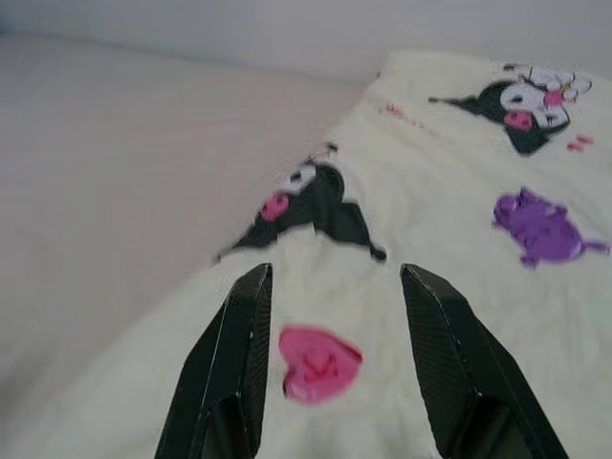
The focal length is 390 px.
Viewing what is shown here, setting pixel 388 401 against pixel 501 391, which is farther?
pixel 388 401

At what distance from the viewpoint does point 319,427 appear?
26.6cm

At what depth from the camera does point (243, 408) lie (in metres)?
0.07

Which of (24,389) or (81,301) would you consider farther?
(81,301)

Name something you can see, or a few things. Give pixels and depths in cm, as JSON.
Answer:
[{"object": "pink heart", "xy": [316, 361], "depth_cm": 30.5}]

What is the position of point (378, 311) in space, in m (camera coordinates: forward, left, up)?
(0.336, -0.063, -0.074)

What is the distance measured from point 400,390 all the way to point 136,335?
21.3cm

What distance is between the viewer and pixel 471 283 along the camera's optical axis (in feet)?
1.20

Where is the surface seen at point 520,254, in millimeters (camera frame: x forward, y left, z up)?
(393, -218, -30)

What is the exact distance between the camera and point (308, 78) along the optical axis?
91.1 centimetres

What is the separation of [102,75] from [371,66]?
2.130 ft

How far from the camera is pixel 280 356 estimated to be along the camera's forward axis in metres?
0.31

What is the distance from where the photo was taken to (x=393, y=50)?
82.1 cm

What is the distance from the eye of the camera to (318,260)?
389 millimetres

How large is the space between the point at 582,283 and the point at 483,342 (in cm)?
36.4

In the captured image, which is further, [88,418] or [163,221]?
[163,221]

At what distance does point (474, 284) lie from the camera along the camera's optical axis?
36.5 centimetres

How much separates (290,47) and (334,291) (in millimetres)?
716
